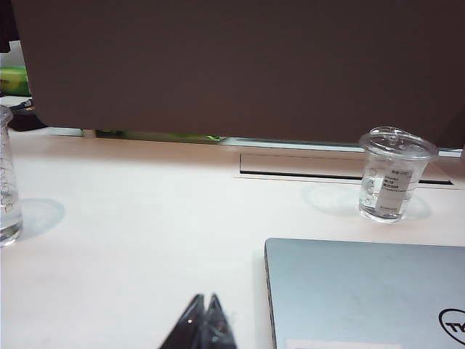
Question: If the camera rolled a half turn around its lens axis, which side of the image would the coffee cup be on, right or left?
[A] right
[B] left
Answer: [B] left

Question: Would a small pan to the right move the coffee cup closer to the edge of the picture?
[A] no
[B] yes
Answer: [A] no

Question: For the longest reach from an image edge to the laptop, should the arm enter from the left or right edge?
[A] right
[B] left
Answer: [B] left

